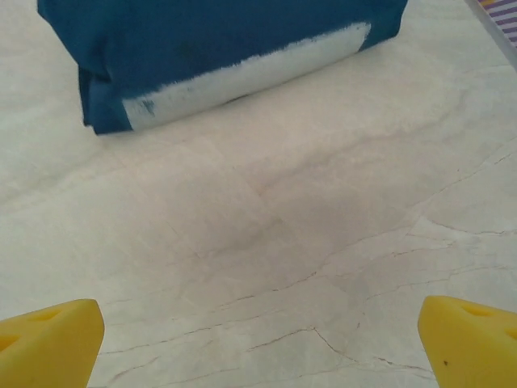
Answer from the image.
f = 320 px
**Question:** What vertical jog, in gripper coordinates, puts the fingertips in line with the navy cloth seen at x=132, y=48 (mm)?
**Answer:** Go 68 mm up.

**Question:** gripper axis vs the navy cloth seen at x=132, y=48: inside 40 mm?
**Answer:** No

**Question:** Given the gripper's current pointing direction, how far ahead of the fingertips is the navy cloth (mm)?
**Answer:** Roughly 161 mm ahead of the tips.

